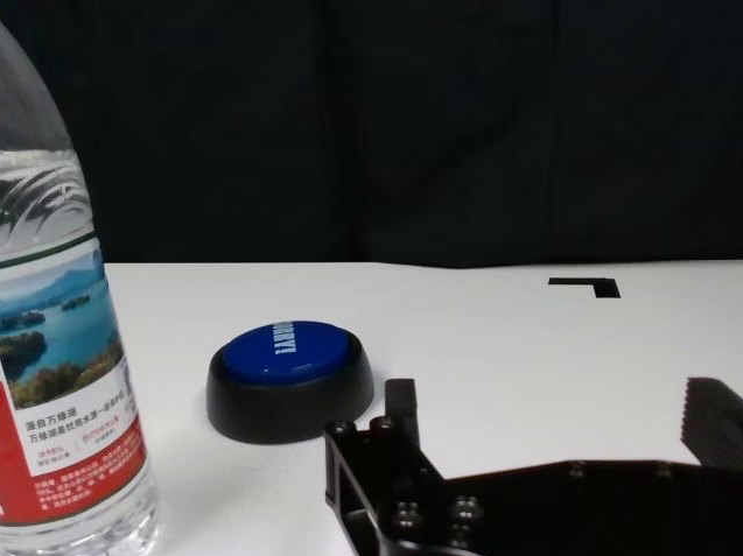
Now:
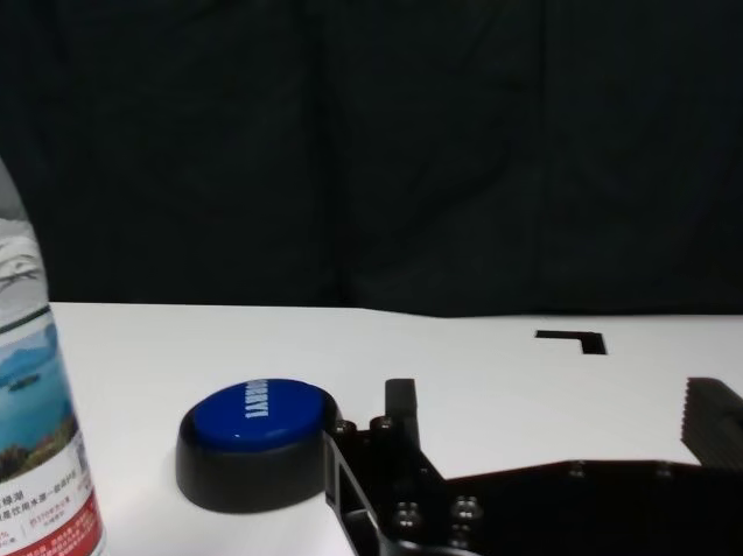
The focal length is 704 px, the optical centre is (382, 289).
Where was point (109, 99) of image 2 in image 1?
[119, 54]
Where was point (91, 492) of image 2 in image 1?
[136, 415]
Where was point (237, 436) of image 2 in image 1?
[266, 371]
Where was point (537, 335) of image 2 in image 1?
[548, 282]
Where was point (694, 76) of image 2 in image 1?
[704, 20]
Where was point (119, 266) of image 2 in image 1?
[132, 223]
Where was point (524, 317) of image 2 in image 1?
[533, 267]
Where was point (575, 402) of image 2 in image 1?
[589, 341]
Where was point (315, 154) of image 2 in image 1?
[325, 107]
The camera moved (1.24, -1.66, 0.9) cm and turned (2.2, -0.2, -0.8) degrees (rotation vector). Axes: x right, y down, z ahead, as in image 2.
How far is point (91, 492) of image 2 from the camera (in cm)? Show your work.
In image 1: (136, 415)
Lens distortion: small
Corrected for the turn = (136, 415) rotated by (-2.2, 0.2, 0.8) degrees = (135, 439)
Shift in y = 439 − 492 = -53 px
Pixels from centre = 439 − 289 = 150 px
Depth = (focal length × move down − pixels from centre × move ahead) ÷ shift = (704 × (-1.66) − 150 × 0.9) ÷ (-53) = (-1168.64 − 135) ÷ (-53) = -1303.64 ÷ (-53) = 24.6 cm
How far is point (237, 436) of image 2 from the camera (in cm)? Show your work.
In image 1: (266, 371)
Lens distortion: small
Corrected for the turn = (266, 371) rotated by (-2.2, 0.2, 0.8) degrees = (267, 397)
Shift in y = 397 − 436 = -39 px
Pixels from centre = 397 − 289 = 108 px
Depth = (focal length × move down − pixels from centre × move ahead) ÷ shift = (704 × (-1.66) − 108 × 0.9) ÷ (-39) = (-1168.64 − 97.2) ÷ (-39) = -1265.84 ÷ (-39) = 32.5 cm
